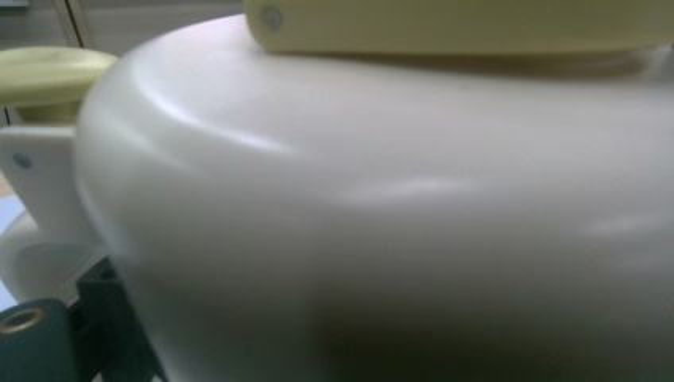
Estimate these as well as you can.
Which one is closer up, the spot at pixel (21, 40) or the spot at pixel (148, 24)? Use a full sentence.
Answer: Between the spot at pixel (148, 24) and the spot at pixel (21, 40), the nearer to the camera turns out to be the spot at pixel (21, 40).
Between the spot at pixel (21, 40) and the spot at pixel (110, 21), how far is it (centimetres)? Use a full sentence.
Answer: Measured point to point, the spot at pixel (110, 21) and the spot at pixel (21, 40) are 24.5 centimetres apart.
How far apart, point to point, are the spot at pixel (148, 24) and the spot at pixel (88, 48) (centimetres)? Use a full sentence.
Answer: The distance from the spot at pixel (148, 24) to the spot at pixel (88, 48) is 21.0 centimetres.
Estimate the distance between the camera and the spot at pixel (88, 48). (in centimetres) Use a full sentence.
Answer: The range from the camera to the spot at pixel (88, 48) is 111.6 centimetres.
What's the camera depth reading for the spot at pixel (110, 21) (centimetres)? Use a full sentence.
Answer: The spot at pixel (110, 21) has a depth from the camera of 112.3 centimetres.
